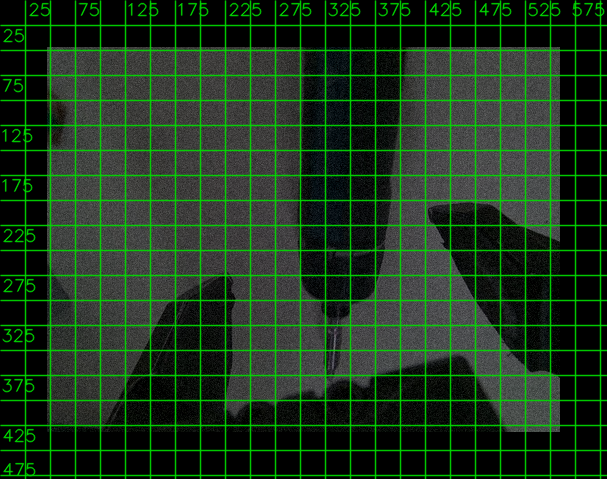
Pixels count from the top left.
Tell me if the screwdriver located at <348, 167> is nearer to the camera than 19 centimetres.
yes
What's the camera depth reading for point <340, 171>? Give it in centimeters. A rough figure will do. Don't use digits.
twelve centimetres
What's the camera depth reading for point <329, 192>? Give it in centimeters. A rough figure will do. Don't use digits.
twelve centimetres
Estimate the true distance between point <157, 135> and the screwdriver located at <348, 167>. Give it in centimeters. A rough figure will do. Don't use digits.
ten centimetres
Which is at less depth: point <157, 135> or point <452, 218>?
point <452, 218>
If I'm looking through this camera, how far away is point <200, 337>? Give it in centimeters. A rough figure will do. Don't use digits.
eight centimetres
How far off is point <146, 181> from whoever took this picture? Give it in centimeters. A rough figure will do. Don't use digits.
seventeen centimetres
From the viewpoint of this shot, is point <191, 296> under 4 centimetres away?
no
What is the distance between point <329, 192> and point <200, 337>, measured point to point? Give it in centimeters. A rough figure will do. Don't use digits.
seven centimetres
